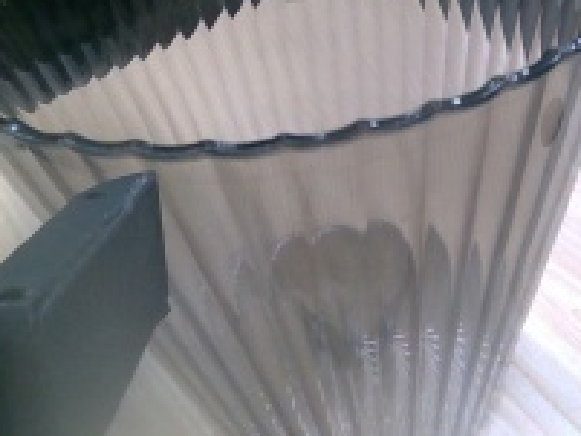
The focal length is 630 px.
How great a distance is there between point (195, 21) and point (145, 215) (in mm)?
193

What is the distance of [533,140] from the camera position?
4.88 inches

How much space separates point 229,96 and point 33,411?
229mm

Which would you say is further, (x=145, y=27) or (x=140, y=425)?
(x=140, y=425)

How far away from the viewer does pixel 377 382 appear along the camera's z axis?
0.195 meters

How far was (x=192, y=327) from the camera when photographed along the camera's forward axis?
0.172 m

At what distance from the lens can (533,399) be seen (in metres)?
0.322

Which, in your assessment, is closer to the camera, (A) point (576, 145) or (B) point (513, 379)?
(A) point (576, 145)

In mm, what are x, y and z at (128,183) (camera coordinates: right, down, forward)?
(-24, -5, 95)

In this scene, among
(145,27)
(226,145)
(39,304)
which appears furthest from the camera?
(145,27)

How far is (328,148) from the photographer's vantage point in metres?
0.105

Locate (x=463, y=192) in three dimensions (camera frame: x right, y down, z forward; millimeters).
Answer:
(36, -5, 126)

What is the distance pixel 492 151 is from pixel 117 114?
0.167 m

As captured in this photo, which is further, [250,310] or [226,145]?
[250,310]

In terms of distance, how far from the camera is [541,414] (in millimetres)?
317

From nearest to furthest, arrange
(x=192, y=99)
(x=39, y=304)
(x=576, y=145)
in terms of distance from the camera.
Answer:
(x=39, y=304), (x=576, y=145), (x=192, y=99)

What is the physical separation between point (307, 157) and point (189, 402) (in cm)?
27.7

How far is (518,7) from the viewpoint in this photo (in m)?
0.221

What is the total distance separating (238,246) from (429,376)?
0.102 m

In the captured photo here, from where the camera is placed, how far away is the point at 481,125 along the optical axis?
110 mm

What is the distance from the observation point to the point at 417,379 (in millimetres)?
202

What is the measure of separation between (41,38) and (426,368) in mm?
169

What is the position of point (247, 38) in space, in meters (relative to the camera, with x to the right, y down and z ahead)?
(-0.019, -0.082, 0.284)
